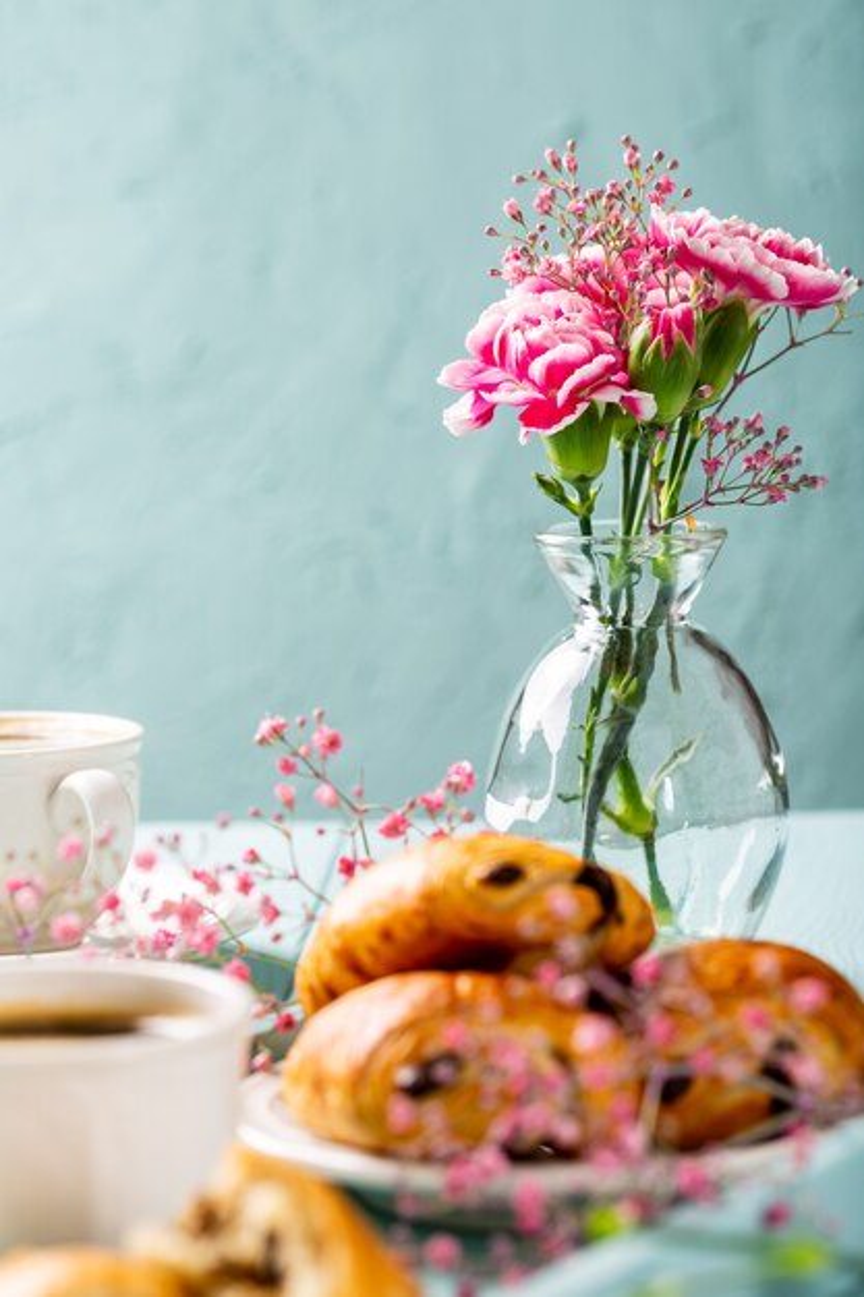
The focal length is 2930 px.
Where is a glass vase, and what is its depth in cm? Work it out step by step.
Position in the image: (647, 736)
Edges: (577, 529), (705, 935)
Size in the image = √((705 − 577)² + (935 − 529)²) = 426 px
Actual size ≈ 15.0 cm
Depth = focal length × actual size / size in the image = 2930 × 15.0 / 426 = 103.2 cm
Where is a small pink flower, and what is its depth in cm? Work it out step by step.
Position in the image: (753, 260)
Edges: (651, 224), (850, 295)
Size in the image = √((850 − 651)² + (295 − 224)²) = 211 px
Actual size ≈ 7.3 cm
Depth = focal length × actual size / size in the image = 2930 × 7.3 / 211 = 101.4 cm
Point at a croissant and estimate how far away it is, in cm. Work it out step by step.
Position in the image: (471, 916)
Edges: (313, 933), (641, 896)
Size in the image = √((641 − 313)² + (933 − 896)²) = 330 px
Actual size ≈ 9.5 cm
Depth = focal length × actual size / size in the image = 2930 × 9.5 / 330 = 84.3 cm
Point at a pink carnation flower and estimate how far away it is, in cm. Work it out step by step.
Position in the image: (539, 363)
Edges: (440, 376), (622, 355)
Size in the image = √((622 − 440)² + (376 − 355)²) = 183 px
Actual size ≈ 6.3 cm
Depth = focal length × actual size / size in the image = 2930 × 6.3 / 183 = 100.9 cm
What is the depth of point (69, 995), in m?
0.804
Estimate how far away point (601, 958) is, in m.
0.836
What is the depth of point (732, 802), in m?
1.028
